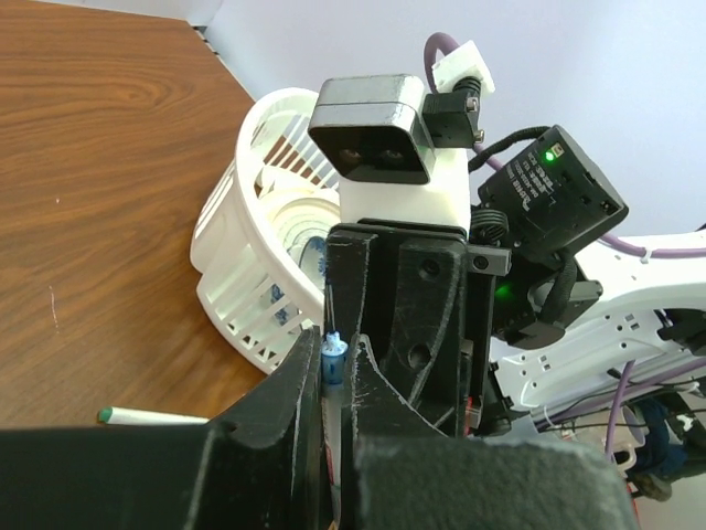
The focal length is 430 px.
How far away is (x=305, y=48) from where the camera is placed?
791 millimetres

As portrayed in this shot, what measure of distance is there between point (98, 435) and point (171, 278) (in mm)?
472

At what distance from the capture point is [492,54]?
684mm

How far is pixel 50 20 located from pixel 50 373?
1.547ft

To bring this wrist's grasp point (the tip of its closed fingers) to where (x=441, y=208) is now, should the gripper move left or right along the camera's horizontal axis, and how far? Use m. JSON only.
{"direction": "right", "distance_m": 0.042}

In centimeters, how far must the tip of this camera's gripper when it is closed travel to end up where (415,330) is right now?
3.2

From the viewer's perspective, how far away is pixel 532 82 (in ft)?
2.223

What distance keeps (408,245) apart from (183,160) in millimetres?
506

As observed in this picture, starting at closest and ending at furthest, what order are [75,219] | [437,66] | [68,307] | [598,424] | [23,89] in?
[437,66]
[68,307]
[75,219]
[23,89]
[598,424]

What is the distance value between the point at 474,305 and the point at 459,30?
652mm

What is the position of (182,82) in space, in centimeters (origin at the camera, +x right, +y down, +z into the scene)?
(-27.9, -29.3, 67.0)

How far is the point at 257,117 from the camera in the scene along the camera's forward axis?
450 millimetres

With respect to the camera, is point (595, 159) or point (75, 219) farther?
point (595, 159)

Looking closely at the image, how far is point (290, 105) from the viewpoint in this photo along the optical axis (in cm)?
55.9

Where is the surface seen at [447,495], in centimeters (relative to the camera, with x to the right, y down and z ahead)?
(0.8, 2.0, 3.7)

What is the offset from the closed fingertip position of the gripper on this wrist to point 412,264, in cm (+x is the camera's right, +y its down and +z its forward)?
(2.8, -2.6, 1.5)

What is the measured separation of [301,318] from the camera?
39.5 cm

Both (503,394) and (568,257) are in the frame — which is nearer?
(568,257)

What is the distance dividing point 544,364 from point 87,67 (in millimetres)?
682

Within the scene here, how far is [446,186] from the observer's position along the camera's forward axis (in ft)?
0.570

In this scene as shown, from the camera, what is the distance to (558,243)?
0.227 m

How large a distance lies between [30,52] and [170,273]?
310 millimetres

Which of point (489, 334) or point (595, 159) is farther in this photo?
point (595, 159)

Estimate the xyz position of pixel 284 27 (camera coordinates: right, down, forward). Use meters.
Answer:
(-0.141, -0.447, 0.790)

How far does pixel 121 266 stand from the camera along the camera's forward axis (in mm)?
433

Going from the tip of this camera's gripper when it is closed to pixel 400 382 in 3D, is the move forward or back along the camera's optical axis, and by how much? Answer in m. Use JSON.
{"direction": "back", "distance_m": 0.053}

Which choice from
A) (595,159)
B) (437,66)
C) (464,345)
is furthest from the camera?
(595,159)
